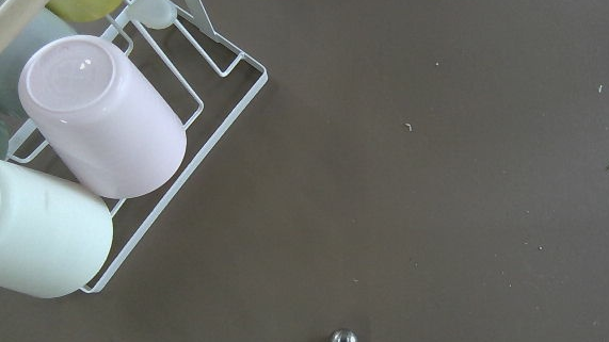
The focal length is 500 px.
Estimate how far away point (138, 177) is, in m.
0.30
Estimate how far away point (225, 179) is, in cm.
41.5
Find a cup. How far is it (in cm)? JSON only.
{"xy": [110, 126], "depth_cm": 26.4}
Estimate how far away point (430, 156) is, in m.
0.42
